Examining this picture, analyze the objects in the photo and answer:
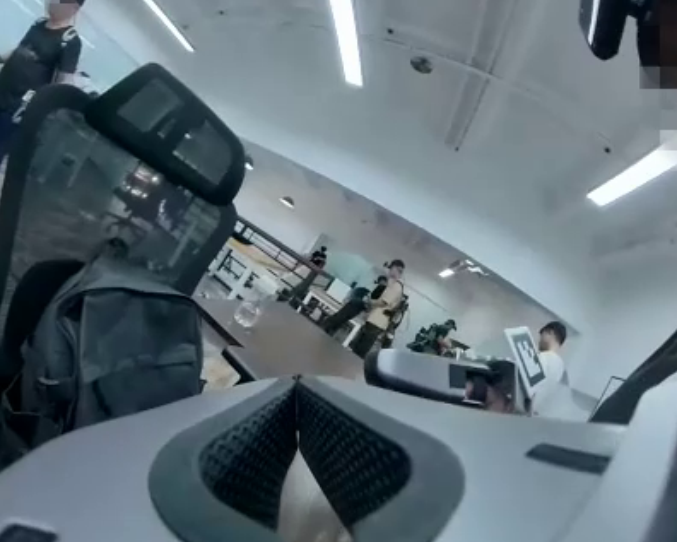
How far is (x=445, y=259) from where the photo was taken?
540.7 cm

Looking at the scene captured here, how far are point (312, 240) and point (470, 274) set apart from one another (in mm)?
3513

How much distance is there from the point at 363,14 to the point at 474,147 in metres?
2.17

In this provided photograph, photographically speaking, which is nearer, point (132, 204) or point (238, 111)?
point (132, 204)

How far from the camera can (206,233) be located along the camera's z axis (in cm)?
58.4

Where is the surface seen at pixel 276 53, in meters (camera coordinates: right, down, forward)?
(-0.853, -3.415, 3.181)

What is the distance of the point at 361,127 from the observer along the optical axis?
3374 millimetres

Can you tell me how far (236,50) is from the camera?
3408 millimetres

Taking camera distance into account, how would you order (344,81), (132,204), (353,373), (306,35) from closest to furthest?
1. (132,204)
2. (353,373)
3. (306,35)
4. (344,81)

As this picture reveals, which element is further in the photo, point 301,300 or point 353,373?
point 301,300

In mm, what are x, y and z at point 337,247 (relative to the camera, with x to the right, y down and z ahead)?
(-12, -531, 5743)

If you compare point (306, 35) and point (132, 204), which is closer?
point (132, 204)

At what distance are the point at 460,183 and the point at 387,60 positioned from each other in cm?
179.6

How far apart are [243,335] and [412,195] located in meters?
3.11

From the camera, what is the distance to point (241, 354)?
54.5 cm

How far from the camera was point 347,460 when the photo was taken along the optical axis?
0.261 ft

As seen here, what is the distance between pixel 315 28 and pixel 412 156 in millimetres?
2049

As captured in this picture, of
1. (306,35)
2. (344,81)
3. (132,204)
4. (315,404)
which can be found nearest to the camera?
(315,404)

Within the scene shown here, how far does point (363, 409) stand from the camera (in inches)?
3.17

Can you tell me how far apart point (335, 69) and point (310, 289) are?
3.12m

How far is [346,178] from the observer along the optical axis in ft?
11.30

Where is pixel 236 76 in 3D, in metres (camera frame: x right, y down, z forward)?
(-1.676, -3.450, 3.579)

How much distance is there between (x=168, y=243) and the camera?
50.2 cm
